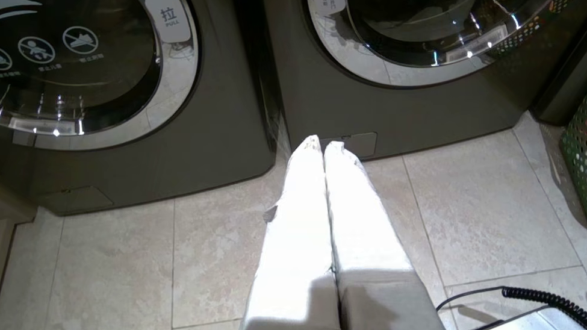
Pixel [469, 15] has a depth from the camera of 794mm.
Relative to the camera, pixel [430, 253] sits at a depth of 1029mm.
Pixel [71, 329] appears at a camera distance of 1024mm.
By my estimate, pixel [139, 305] is 1041mm from the camera.
The depth at pixel [33, 56] is 710mm.
The depth at pixel [580, 155] is 1050mm.
The z-distance from the camera to pixel [86, 138] is 888mm.
